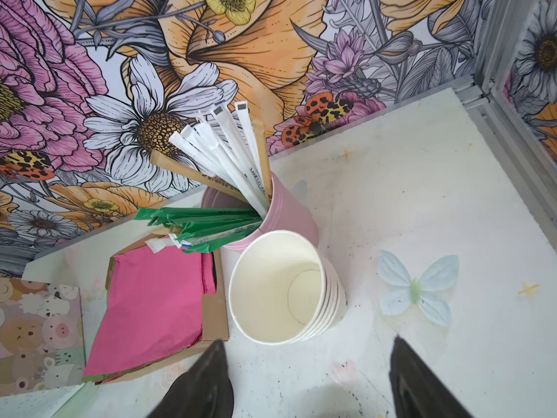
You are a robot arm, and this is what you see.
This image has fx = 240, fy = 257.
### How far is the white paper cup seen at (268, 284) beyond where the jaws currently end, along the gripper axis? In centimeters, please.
14.5

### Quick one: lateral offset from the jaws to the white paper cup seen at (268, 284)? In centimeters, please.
left: 4.6

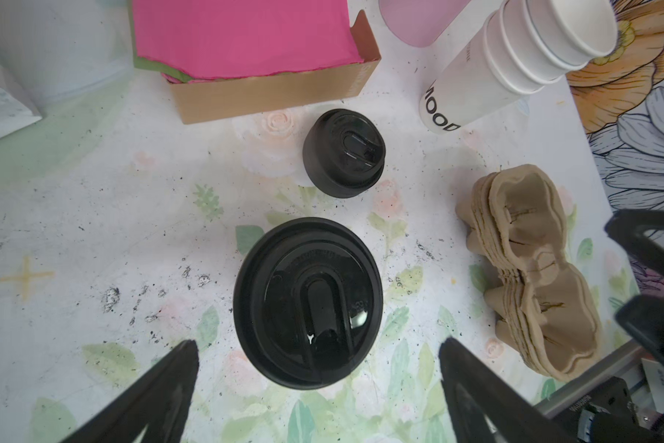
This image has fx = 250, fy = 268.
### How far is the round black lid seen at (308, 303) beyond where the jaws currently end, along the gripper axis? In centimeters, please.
3.3

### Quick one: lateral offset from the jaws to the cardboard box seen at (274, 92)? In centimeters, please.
left: 4.6

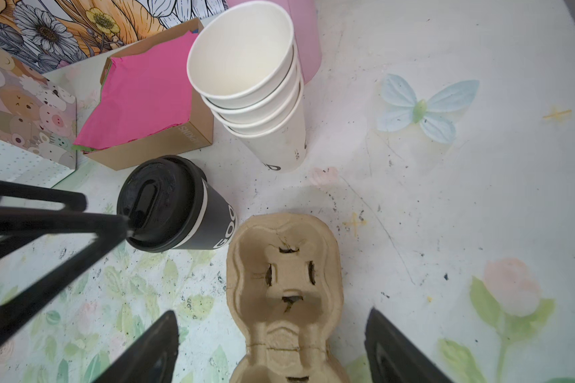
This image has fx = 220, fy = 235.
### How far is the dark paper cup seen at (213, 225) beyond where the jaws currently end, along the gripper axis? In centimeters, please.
13.5

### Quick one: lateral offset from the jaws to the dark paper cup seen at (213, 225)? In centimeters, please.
left: 6.3

